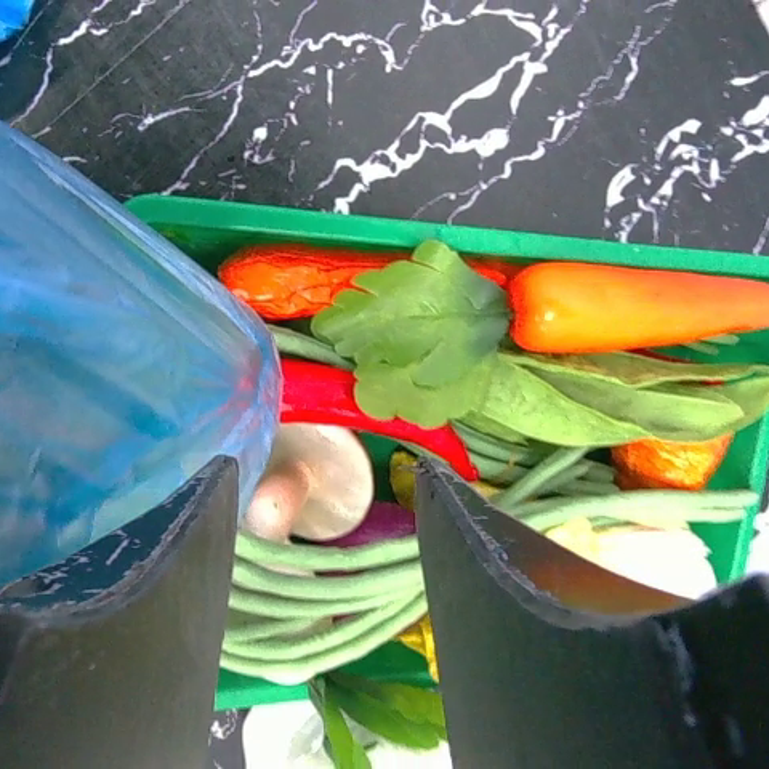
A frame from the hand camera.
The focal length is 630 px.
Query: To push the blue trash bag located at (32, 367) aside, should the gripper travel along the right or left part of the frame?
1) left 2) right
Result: 1
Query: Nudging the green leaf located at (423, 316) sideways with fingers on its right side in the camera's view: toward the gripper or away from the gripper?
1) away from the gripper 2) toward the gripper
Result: 2
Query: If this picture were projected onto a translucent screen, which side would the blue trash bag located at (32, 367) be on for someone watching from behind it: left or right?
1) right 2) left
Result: 1
